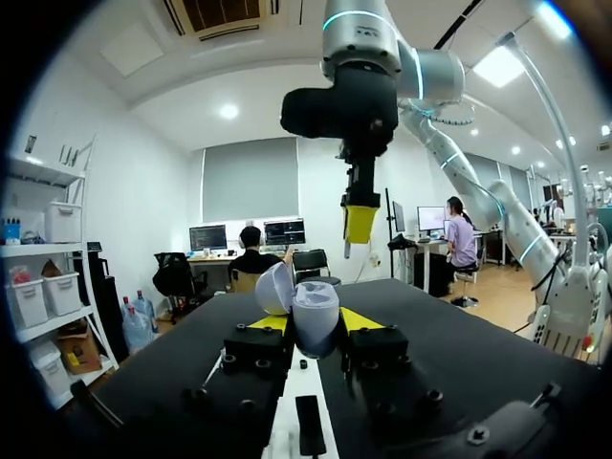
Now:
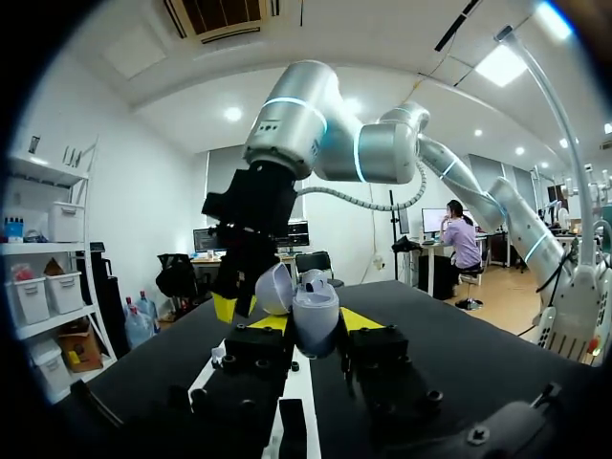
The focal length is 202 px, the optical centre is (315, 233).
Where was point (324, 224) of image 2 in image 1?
[320, 221]
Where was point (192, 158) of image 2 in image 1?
[189, 155]
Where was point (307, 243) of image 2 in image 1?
[303, 241]
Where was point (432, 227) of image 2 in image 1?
[428, 225]
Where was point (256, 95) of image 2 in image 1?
[253, 92]
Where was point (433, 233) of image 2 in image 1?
[429, 231]
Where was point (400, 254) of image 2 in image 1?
[396, 252]
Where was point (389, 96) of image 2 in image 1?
hidden
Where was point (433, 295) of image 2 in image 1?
[429, 292]
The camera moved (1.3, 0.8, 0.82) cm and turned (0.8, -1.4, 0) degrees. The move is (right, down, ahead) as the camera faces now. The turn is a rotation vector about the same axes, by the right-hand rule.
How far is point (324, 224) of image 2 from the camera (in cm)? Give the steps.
Same point in image 1: (320, 221)
Lens distortion: small
Without the rotation = (320, 221) rotated by (-0.8, 1.4, 0) degrees = (325, 224)
Disparity in x = 325 − 324 = 1 px, too small to triangulate
Estimated depth ≈ 295.6 cm
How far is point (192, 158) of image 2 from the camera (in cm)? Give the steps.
Same point in image 1: (189, 155)
Lens distortion: too large to triangulate
Estimated depth ≈ 281.4 cm
